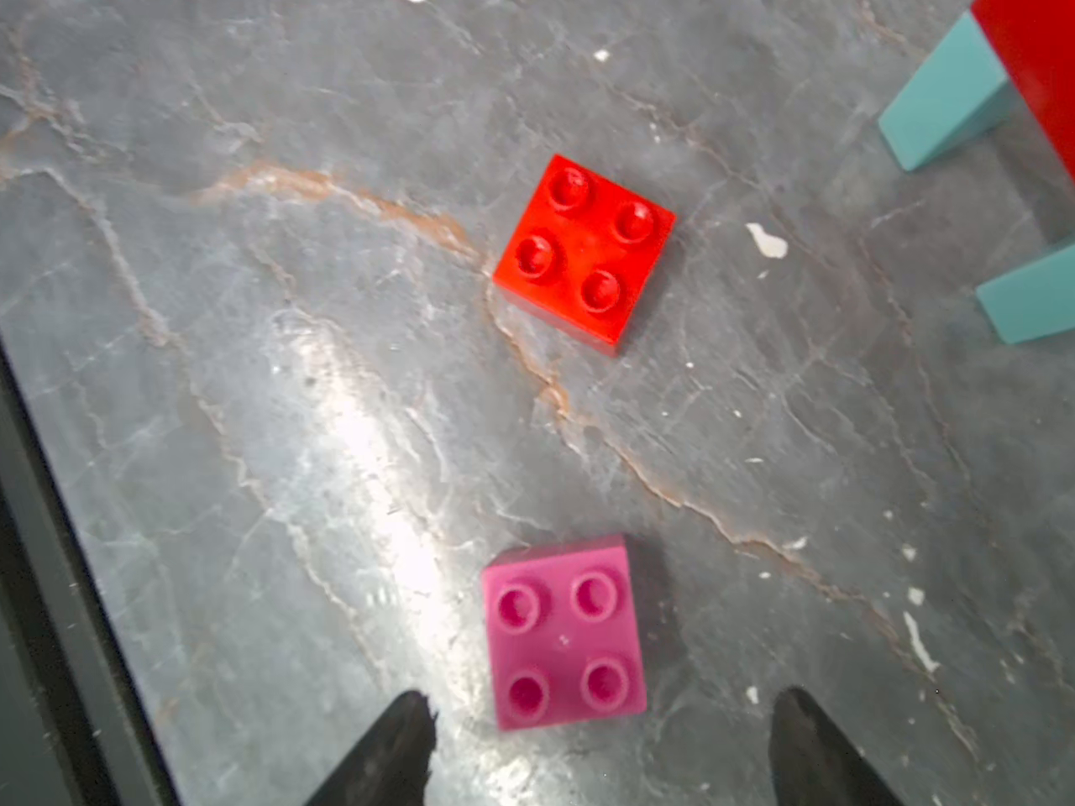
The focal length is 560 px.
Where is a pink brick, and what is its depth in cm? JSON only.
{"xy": [561, 609], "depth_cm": 11.9}
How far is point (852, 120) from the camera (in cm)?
14.8
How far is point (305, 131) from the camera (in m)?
0.152
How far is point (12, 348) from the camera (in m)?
0.148
